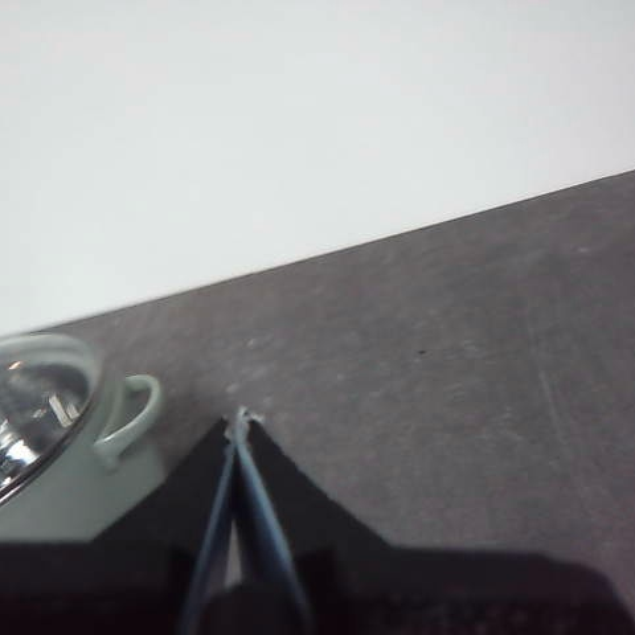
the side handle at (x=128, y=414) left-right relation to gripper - left
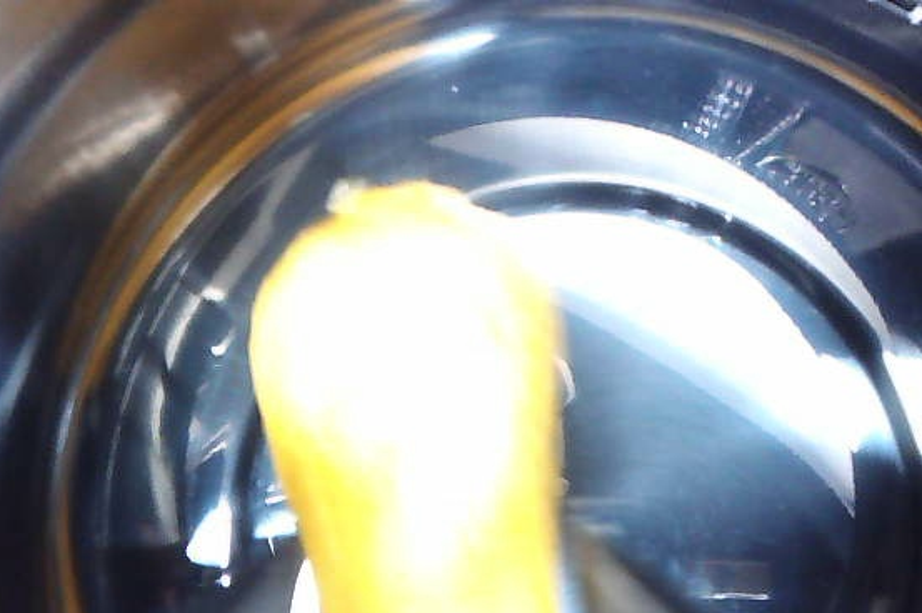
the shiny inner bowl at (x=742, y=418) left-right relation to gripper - right
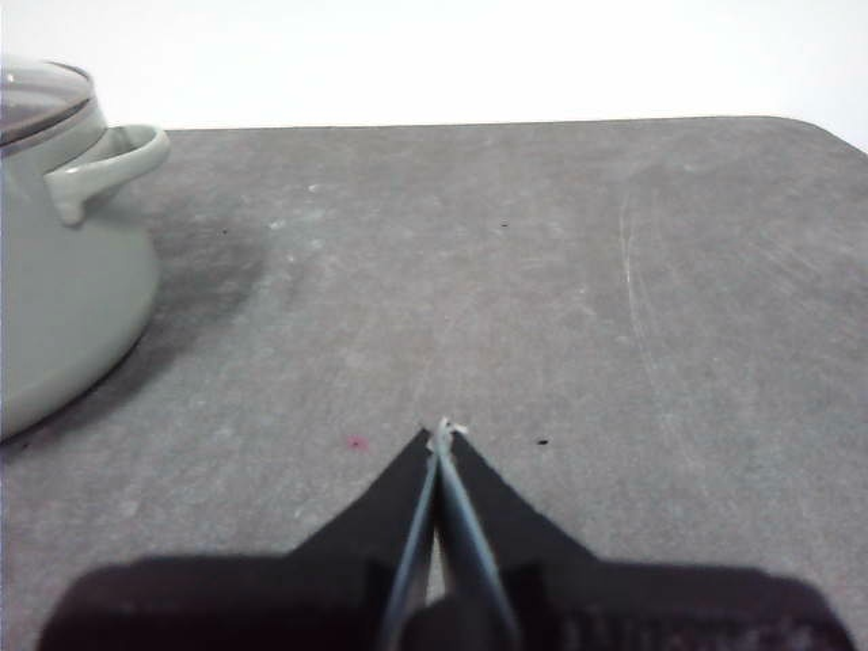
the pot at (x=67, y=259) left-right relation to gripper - left
